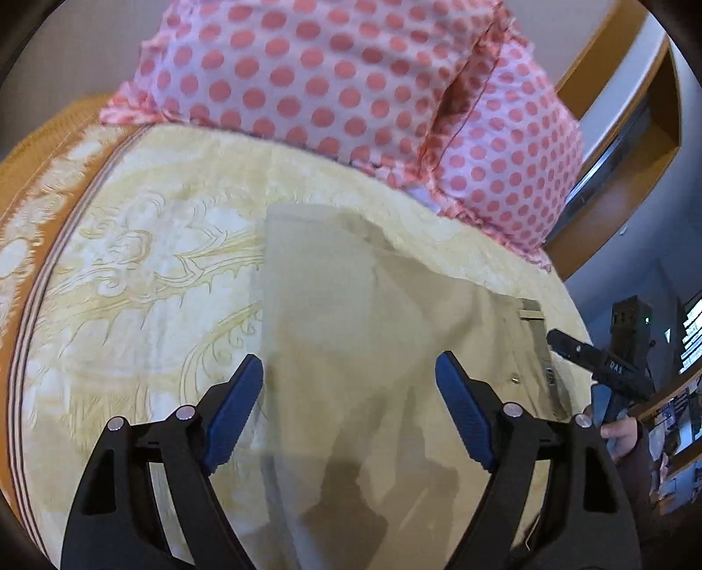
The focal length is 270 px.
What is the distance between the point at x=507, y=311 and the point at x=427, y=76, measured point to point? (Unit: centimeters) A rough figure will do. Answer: About 34 cm, straight-line.
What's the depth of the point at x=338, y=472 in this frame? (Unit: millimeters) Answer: Its depth is about 106 mm.
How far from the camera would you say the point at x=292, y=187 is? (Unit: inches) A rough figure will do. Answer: Maybe 10 in.
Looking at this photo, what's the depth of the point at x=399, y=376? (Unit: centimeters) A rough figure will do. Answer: The point at x=399, y=376 sits about 15 cm away.
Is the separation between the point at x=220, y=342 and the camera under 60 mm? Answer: No.
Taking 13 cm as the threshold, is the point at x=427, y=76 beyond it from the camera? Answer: Yes.
